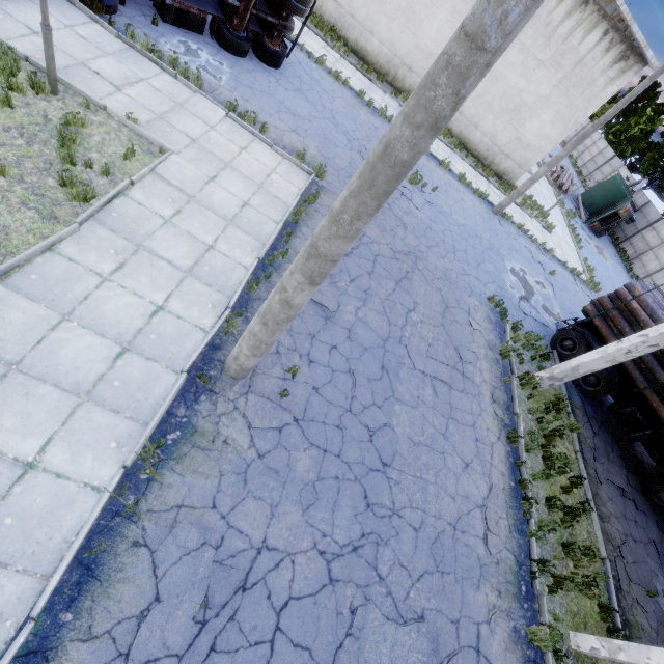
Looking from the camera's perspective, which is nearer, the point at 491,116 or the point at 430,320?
the point at 430,320

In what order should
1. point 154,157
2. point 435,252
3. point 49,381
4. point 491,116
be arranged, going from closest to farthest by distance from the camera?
point 49,381
point 154,157
point 435,252
point 491,116

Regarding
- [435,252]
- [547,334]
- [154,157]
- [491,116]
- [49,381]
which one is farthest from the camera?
[491,116]

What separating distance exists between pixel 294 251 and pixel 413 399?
195 inches

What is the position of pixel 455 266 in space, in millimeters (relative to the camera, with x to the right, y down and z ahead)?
(4916, -2612, 13164)

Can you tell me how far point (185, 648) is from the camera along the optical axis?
4270mm

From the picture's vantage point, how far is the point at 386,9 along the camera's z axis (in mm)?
17562

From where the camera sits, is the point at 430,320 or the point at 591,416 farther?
the point at 591,416

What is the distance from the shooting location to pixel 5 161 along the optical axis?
608 centimetres

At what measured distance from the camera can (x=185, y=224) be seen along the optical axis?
745cm

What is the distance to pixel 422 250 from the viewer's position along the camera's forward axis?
12.4 m

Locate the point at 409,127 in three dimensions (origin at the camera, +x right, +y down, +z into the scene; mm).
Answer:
(601, -1594, 2582)

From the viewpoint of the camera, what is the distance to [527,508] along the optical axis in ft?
27.6

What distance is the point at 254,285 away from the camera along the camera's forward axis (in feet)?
23.9

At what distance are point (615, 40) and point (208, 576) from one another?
26542 mm

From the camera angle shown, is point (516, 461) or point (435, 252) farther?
point (435, 252)

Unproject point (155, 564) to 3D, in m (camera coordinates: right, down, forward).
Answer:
(-2.40, 3.16, 4.51)

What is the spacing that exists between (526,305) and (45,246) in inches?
644

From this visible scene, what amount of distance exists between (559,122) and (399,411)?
2140 cm

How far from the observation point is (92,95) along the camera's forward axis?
7.68 metres

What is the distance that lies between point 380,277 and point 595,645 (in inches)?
386

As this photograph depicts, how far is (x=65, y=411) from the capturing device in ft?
15.8

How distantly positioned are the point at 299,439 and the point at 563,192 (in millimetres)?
36521
